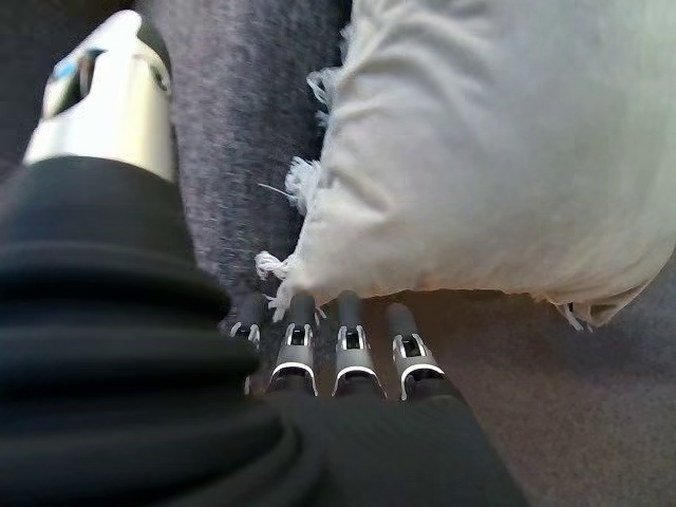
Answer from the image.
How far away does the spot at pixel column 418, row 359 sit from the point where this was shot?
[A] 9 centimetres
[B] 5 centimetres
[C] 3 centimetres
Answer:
[A] 9 centimetres
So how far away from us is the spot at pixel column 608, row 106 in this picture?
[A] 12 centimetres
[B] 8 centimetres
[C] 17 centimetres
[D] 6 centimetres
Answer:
[C] 17 centimetres
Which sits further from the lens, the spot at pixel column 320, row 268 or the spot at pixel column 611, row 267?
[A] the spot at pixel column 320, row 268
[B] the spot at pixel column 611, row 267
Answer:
[B] the spot at pixel column 611, row 267
